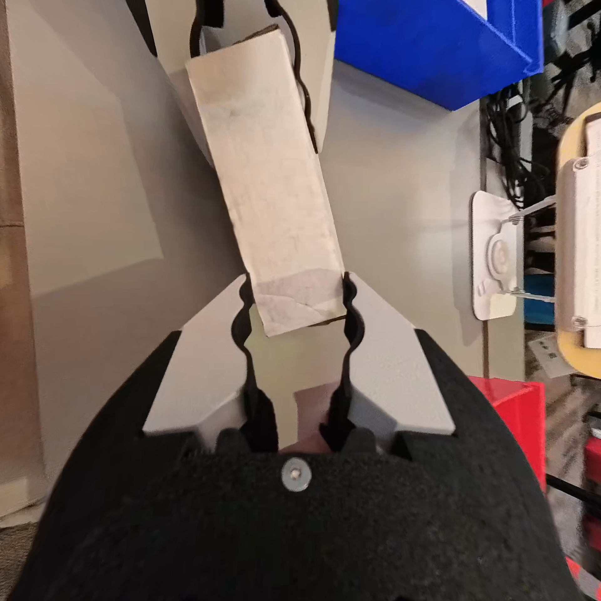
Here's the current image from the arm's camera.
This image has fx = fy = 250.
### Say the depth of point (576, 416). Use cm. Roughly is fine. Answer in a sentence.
The range from the camera to point (576, 416) is 286 centimeters.

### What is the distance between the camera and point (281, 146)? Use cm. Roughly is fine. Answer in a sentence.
The distance between the lens and point (281, 146) is 13 centimeters.

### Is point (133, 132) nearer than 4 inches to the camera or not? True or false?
false

